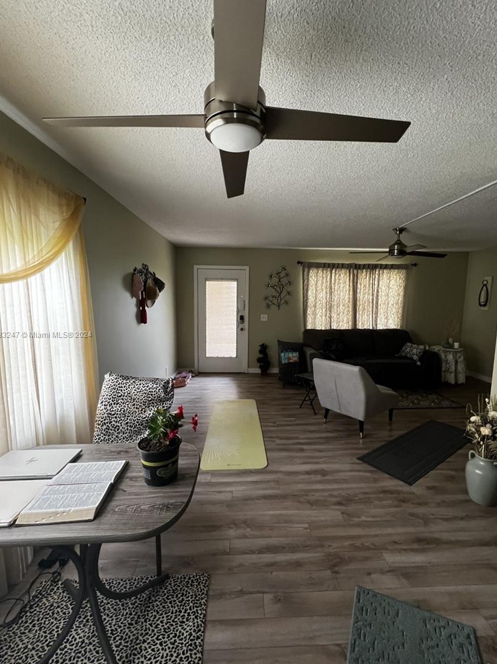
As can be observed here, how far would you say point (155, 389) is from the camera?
213 cm

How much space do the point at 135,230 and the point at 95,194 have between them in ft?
2.91

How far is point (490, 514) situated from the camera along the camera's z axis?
1.97 m

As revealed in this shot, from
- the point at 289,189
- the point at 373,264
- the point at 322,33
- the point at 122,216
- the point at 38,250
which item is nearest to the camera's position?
the point at 322,33

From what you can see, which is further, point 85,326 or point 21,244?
point 85,326

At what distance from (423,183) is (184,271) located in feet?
13.5

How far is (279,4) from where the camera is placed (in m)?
0.92

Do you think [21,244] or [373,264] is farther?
[373,264]

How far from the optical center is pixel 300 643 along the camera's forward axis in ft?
4.06

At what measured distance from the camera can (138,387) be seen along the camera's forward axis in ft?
6.95

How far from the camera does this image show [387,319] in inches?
219

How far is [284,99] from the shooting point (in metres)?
1.38

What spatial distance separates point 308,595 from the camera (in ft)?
4.71

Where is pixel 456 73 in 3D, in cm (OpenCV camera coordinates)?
(88, -108, 117)

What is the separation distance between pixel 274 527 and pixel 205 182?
2633mm

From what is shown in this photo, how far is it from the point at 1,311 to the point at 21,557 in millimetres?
1319

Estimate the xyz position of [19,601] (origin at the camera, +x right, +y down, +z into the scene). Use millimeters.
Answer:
(-1138, 1344, 1437)

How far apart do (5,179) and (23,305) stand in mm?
622

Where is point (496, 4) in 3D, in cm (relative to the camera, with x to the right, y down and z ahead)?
(79, -104, 88)

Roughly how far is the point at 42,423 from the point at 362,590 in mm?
2012

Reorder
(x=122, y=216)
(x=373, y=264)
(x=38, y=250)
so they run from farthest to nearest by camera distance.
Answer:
(x=373, y=264)
(x=122, y=216)
(x=38, y=250)

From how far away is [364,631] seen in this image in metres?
1.26

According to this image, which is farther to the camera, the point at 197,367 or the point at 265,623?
the point at 197,367
